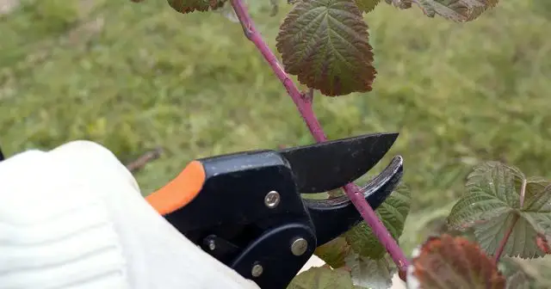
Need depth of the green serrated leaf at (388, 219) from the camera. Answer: 21.3 inches.
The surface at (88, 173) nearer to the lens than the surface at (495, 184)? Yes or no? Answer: Yes.
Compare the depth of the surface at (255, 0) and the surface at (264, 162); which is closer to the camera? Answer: The surface at (264, 162).
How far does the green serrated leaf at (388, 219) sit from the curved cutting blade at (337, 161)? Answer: 3.0 inches.
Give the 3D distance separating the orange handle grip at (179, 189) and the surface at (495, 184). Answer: 6.7 inches.
